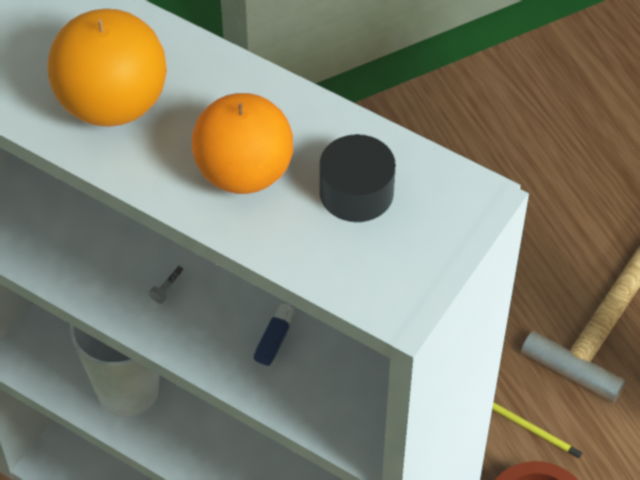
In camera coordinates, the hammer at pixel (590, 340) has a depth of 183 cm.
Checking the cap at pixel (357, 178) against the pen at pixel (536, 430), the one with less depth is the cap.
From where the picture was taken, the point at (288, 318) is about 135 cm away.
As the crow flies, the pen at pixel (536, 430) to the point at (350, 348) is 50 cm.
Measured in 3D, the distance from the bolt at pixel (161, 291) to the cap at pixel (357, 178) is 28 cm.
The bolt at pixel (161, 291) has a depth from the camera of 136 cm.
